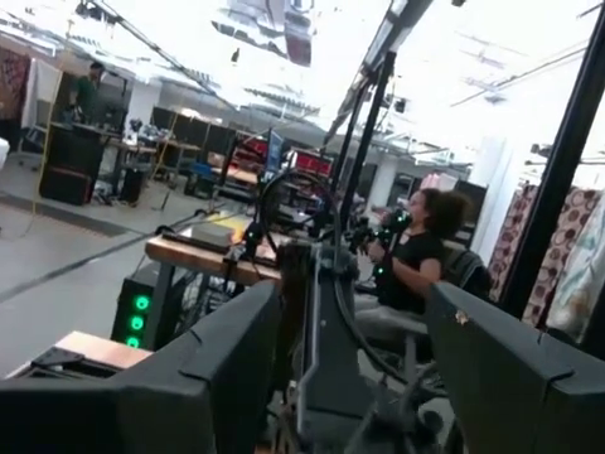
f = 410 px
**Does the camera see point column 337, row 399 at a greater distance than point column 275, row 324? (yes/no)**
Yes.

**Compute the depth of point column 54, row 308 in camera coordinates.**
2.75m.

**Where along the depth axis is point column 155, row 192, counting from the camera?**
6.13m.

**Depth reading at point column 340, row 76?**
5.17m.

